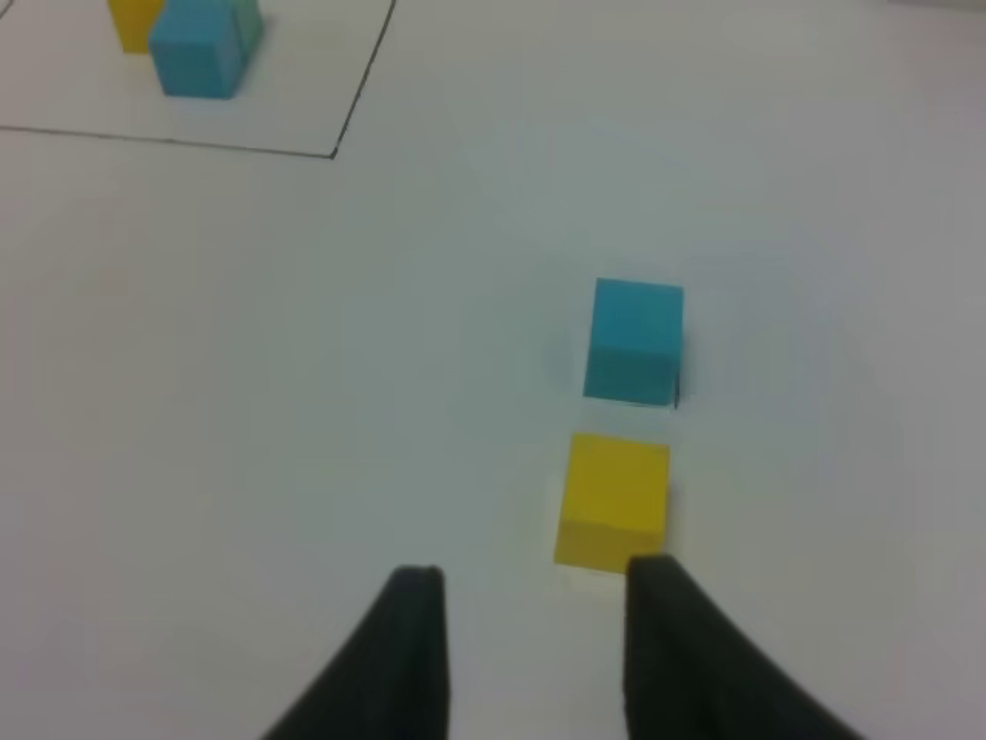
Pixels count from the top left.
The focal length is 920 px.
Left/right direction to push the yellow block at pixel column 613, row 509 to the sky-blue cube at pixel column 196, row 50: left.
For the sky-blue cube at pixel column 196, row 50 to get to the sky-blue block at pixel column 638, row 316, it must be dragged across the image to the right.
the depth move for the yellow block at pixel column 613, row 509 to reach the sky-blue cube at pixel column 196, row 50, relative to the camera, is farther
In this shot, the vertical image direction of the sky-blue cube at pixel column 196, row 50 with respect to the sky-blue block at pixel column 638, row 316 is up.
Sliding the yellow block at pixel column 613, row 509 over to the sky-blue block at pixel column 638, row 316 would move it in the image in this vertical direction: up.
